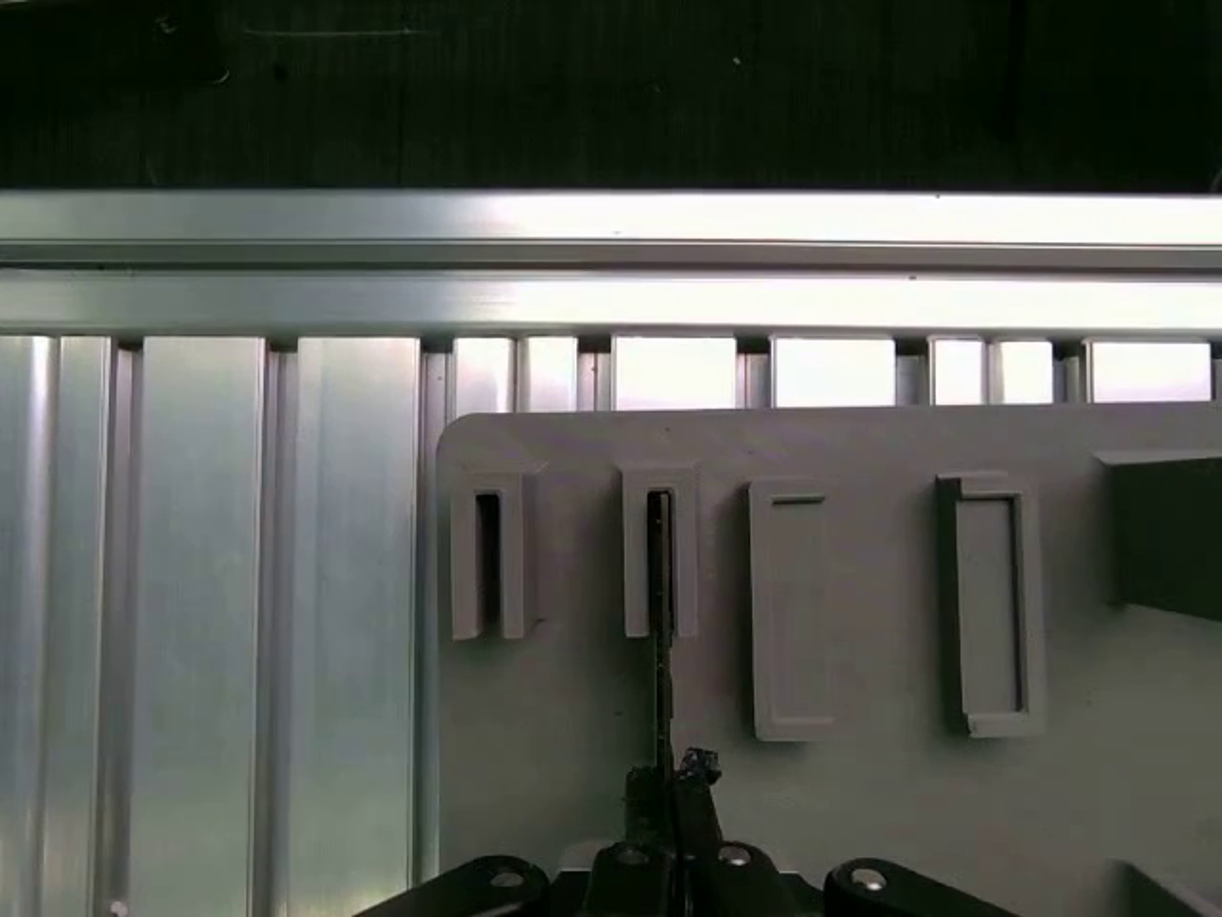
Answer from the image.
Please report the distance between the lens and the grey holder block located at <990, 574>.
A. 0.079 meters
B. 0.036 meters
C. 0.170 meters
C
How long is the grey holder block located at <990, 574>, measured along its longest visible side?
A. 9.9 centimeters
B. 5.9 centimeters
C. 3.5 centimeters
B
